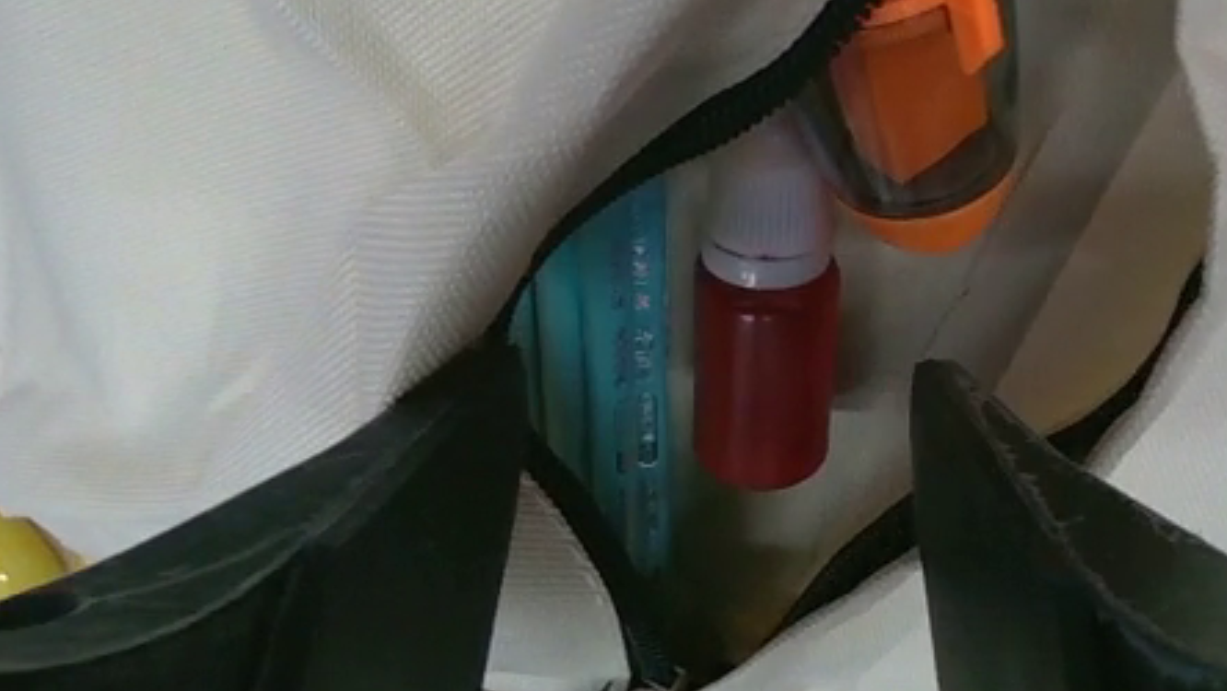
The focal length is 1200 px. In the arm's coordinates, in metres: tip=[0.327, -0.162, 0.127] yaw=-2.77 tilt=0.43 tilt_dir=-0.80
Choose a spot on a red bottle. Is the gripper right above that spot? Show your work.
Red bottle: at (766, 366)
Where the gripper would land: (736, 321)
Error right in the picture ≈ 0.004 m
Error up in the picture ≈ -0.007 m
Picture right, in the arm's axes = (cos(yaw), sin(yaw)) = (cos(-2.77), sin(-2.77)) = (-0.932, -0.363)
Picture up, in the arm's axes = (-sin(yaw), cos(yaw)) = (0.363, -0.932)
Move = error right * picture right + error up * picture up = 0.004 * (-0.932, -0.363) + (-0.007) * (0.363, -0.932) = (-0.006, 0.005) m
New position = tip + move = (0.327, -0.162) + (-0.006, 0.005) = (0.321, -0.157) m
Length of the move = sqrt((-0.006)^2 + 0.005^2) = 0.008 m
Lined up (within 0.02 m)? 0.008 < 0.02, so yes
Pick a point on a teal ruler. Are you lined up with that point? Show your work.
Teal ruler: at (614, 341)
Where the gripper would land: (736, 321)
Error right in the picture ≈ -0.018 m
Error up in the picture ≈ -0.008 m
Picture right, in the arm's axes = (cos(yaw), sin(yaw)) = (cos(-2.77), sin(-2.77)) = (-0.932, -0.363)
Picture up, in the arm's axes = (-sin(yaw), cos(yaw)) = (0.363, -0.932)
Move = error right * picture right + error up * picture up = -0.018 * (-0.932, -0.363) + (-0.008) * (0.363, -0.932) = (0.014, 0.014) m
New position = tip + move = (0.327, -0.162) + (0.014, 0.014) = (0.341, -0.148) m
Length of the move = sqrt(0.014^2 + 0.014^2) = 0.01980 m
Lined up (within 0.02 m)? 0.01980 < 0.02, so yes
